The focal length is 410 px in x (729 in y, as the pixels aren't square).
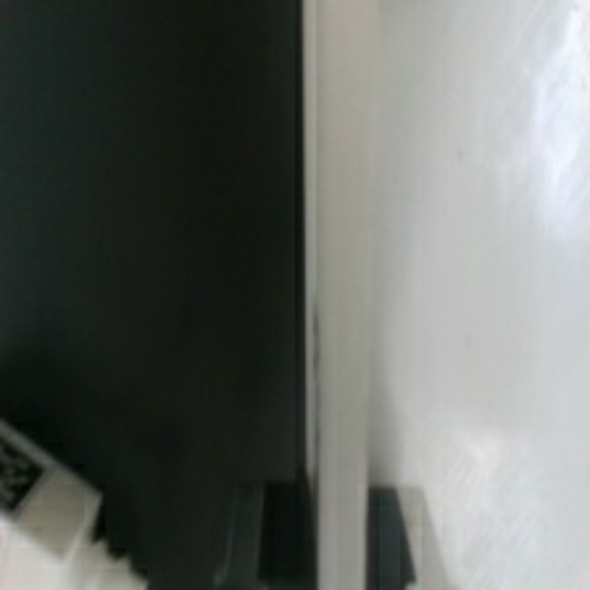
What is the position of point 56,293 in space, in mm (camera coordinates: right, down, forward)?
(-94, 1, 162)

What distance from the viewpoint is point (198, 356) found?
0.165 meters

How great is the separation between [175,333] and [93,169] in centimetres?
4.6

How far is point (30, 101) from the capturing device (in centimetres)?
15.5

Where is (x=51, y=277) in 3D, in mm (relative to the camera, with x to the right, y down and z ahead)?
(-96, -3, 162)

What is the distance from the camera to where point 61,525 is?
0.498 ft

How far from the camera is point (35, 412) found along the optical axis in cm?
16.7

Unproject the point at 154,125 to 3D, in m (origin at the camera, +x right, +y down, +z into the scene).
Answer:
(-0.054, -0.035, 0.155)

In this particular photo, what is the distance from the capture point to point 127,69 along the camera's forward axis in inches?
6.04

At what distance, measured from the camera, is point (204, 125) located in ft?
0.510

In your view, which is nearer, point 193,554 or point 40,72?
point 40,72

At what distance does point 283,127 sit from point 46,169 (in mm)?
90

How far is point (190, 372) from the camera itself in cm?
16.6

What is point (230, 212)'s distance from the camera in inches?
6.26

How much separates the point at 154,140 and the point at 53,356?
63mm

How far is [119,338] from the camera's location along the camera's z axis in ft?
0.539

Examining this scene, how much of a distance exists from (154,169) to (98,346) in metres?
0.046

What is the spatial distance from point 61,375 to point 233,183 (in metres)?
0.081

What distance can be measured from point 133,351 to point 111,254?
0.075 ft
